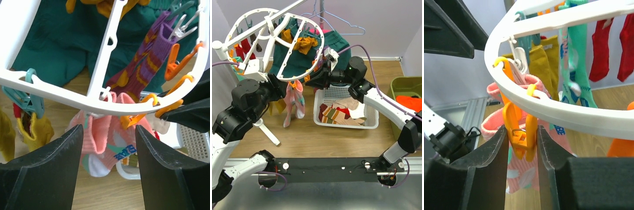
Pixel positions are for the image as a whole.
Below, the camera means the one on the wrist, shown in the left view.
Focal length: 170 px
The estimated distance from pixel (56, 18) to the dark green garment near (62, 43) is eight centimetres.
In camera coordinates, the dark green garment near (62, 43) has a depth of fifty-six centimetres.
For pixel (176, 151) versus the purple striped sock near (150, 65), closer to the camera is pixel (176, 151).
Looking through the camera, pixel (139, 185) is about fifty-three centimetres away.
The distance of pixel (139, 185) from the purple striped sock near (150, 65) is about thirty-nine centimetres.
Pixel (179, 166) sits six centimetres from the camera.
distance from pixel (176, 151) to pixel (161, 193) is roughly three centimetres
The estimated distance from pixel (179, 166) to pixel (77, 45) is fifty-four centimetres.
